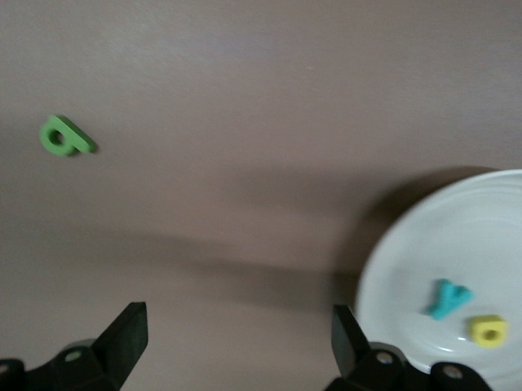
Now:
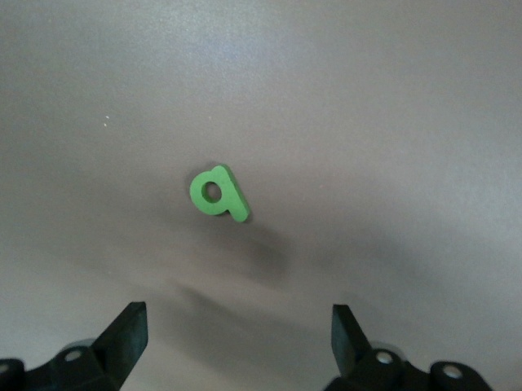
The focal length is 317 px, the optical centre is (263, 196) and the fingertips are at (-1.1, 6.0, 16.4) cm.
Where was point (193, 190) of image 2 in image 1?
[43, 140]
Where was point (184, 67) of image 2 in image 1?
out of view
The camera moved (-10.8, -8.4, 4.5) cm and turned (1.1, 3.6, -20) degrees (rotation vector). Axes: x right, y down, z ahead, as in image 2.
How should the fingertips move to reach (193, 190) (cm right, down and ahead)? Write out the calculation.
Match in image 1: (43, 140)
Lens distortion: small
Without the rotation = (43, 140) rotated by (-1.1, -3.6, 20) degrees = (47, 66)
Disparity in x = 47 - 193 = -146 px
Pixels from centre = 47 - 263 = -216 px
Depth = (focal length × move right - pixels from centre × move ahead) / disparity = (317 × (-10.8) - (-216) × 4.5) / (-146) = (-3423.6 - (-972)) / (-146) = -2451.6 / (-146) = 16.8 cm
Right of the camera = (x - centre x) × depth / focal length = (193 - 263) × 16.8 / 317 = -3.7 cm
Down from the camera = (y - centre y) × depth / focal length = (190 - 196) × 16.8 / 317 = -0.3 cm
Offset = (right, down, depth) - fingertips = (-3.7, -0.3, 16.8) - (-1.1, 6.0, 16.4) = (-2.6, -6.3, 0.4) cm
If I closed now, would that point be between the fingertips? no
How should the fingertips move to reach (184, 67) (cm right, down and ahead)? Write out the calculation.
Match in image 1: out of view, so can't triangulate
Estimated depth ≈ 16.1 cm
Right of the camera = (x - centre x) × depth / focal length = (184 - 263) × 16.1 / 317 = -4.0 cm
Down from the camera = (y - centre y) × depth / focal length = (67 - 196) × 16.1 / 317 = -6.6 cm
Offset = (right, down, depth) - fingertips = (-4.0, -6.6, 16.1) - (-1.1, 6.0, 16.4) = (-2.9, -12.6, -0.3) cm
If I closed now, would that point be between the fingertips? no
